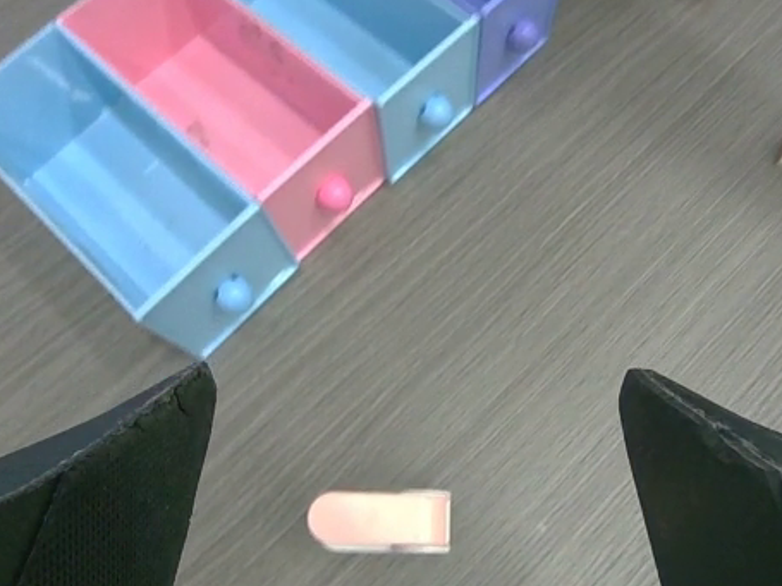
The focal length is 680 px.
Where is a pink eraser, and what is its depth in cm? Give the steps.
Pixel: (382, 521)
Edges: (306, 522), (449, 522)
Apparent size = 449 - 306 = 143 px
Physical size ~ 6.4 cm
Distance = focal length * physical size / apparent size = 680 * 6.4 / 143 = 30.4 cm
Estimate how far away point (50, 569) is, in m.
0.084
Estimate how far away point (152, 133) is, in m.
0.391
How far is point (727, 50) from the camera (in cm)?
43.3
